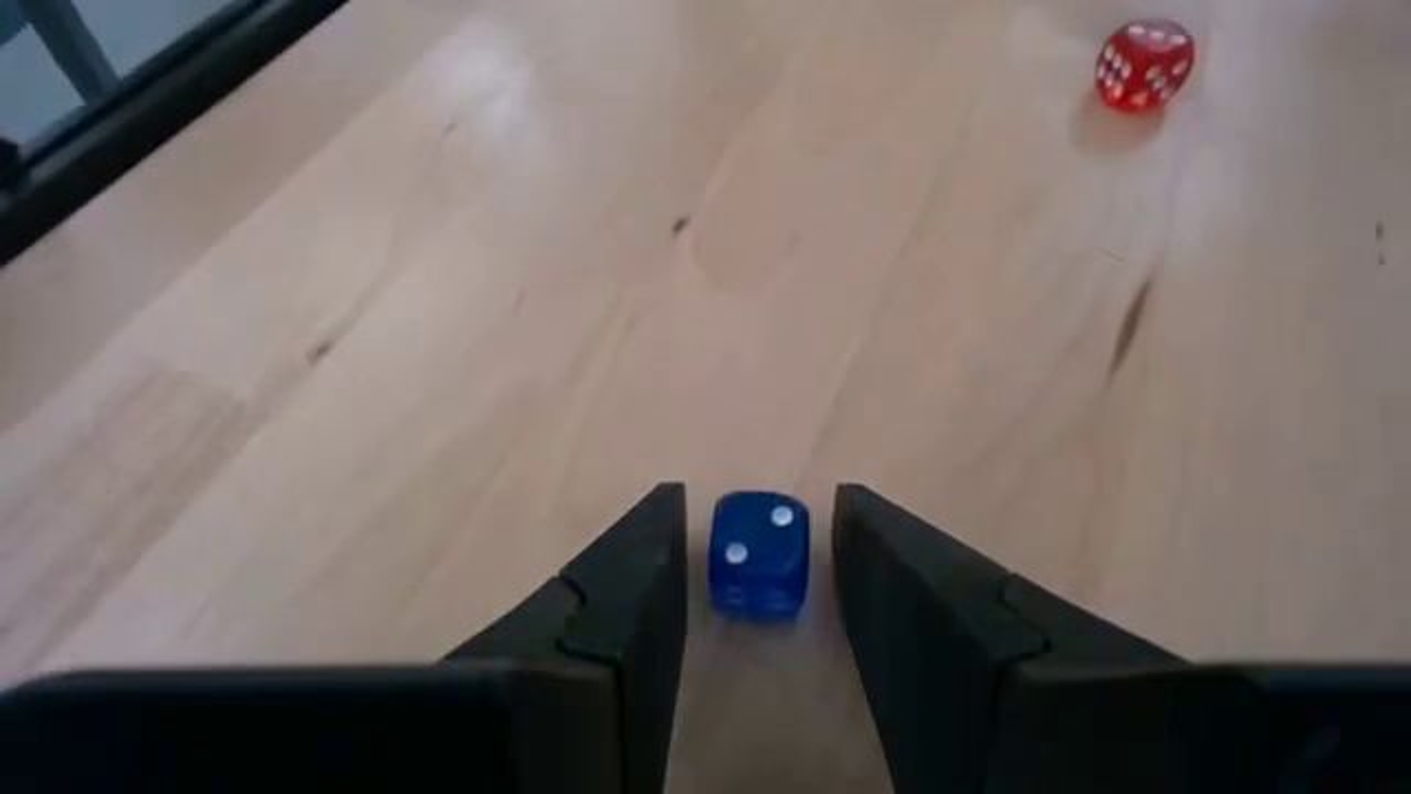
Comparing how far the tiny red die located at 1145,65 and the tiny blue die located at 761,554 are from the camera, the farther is the tiny red die.
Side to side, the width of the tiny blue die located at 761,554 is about 0.013 metres.
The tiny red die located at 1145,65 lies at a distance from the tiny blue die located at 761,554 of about 0.141 metres.
